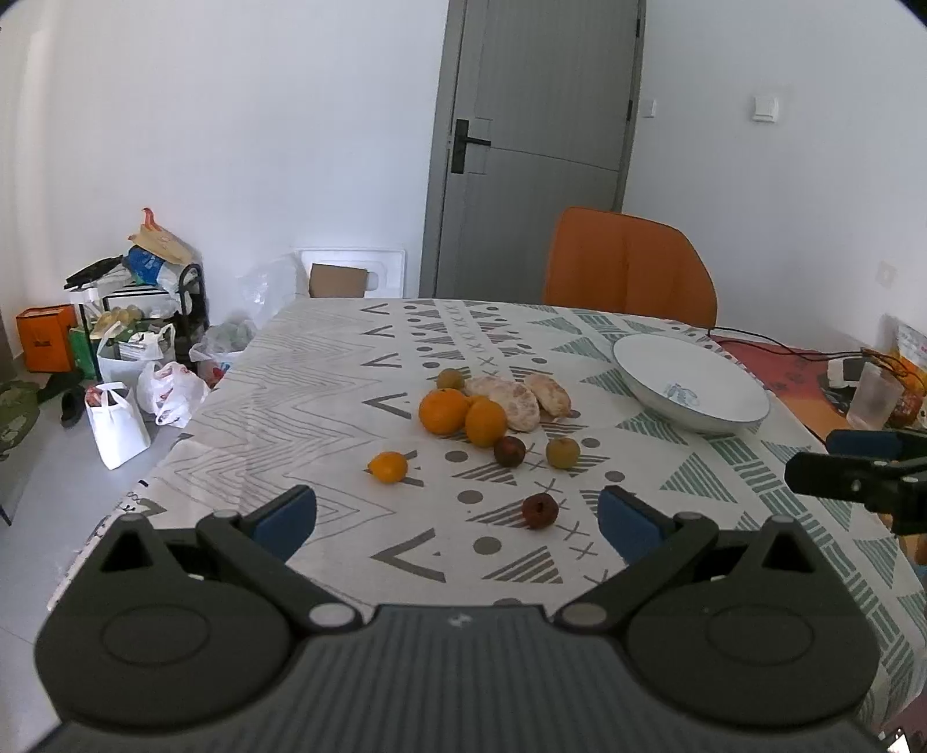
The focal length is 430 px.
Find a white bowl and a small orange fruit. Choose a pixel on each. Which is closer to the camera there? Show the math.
White bowl: at (683, 380), depth ≈ 49.7 cm
Small orange fruit: at (484, 424), depth ≈ 34.4 cm
Comparison: 34.4 < 49.7
Closer to the camera: small orange fruit
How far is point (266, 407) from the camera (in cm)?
36.6
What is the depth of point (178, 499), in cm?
25.5
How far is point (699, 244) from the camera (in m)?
1.277
